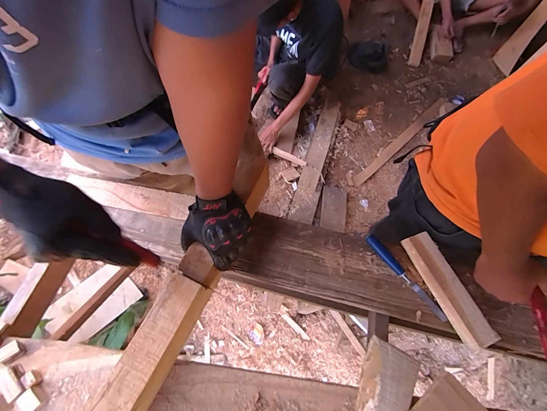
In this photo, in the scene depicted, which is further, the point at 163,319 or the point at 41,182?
the point at 163,319

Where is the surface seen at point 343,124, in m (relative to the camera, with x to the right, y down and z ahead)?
(0.396, -0.455, 1.496)

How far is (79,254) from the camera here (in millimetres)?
318

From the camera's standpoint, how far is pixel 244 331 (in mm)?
1240

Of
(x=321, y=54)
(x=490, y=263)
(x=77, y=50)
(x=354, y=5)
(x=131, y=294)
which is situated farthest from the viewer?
(x=354, y=5)

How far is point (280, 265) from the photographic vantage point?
1.959 ft

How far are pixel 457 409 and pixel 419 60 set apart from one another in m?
1.87

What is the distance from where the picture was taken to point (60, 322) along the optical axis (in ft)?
3.75

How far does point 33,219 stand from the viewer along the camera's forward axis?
0.984 feet

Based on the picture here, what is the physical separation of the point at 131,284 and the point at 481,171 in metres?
1.34

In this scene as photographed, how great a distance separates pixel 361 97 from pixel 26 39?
1641 mm

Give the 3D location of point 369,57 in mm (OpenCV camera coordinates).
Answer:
(620, -955, 1722)

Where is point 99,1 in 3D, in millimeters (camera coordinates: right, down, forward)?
(-109, -128, 166)

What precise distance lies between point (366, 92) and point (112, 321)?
1.79 meters

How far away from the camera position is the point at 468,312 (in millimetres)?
525

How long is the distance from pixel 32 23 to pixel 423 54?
207.9cm

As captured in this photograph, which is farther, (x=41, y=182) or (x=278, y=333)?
(x=278, y=333)

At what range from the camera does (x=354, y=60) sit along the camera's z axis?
166.2 cm

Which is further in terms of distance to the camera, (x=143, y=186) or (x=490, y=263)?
(x=143, y=186)

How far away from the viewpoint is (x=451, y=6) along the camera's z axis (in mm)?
1609

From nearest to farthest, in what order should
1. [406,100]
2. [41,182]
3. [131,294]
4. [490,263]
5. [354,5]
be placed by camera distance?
1. [41,182]
2. [490,263]
3. [131,294]
4. [406,100]
5. [354,5]

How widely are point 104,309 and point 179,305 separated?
39.01 inches

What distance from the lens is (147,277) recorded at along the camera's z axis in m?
1.24
